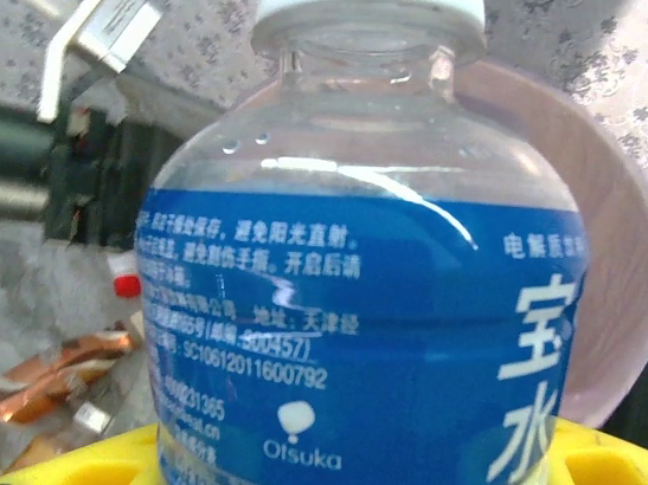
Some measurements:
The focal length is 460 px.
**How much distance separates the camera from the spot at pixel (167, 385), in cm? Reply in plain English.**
Seen from the camera, the spot at pixel (167, 385) lies at a depth of 6.3 centimeters.

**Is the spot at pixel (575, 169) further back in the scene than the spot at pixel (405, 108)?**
Yes.

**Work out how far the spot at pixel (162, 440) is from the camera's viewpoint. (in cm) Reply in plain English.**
Judging by eye, the spot at pixel (162, 440) is 6.9 centimeters from the camera.

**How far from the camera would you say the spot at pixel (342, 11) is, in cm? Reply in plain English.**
From the viewpoint of this photo, the spot at pixel (342, 11) is 7.1 centimeters away.

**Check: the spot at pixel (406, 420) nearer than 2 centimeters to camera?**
No.

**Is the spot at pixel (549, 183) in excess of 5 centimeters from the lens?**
Yes.

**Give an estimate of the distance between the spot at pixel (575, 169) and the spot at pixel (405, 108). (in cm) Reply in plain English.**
The distance of the spot at pixel (575, 169) from the spot at pixel (405, 108) is about 26.9 centimeters.

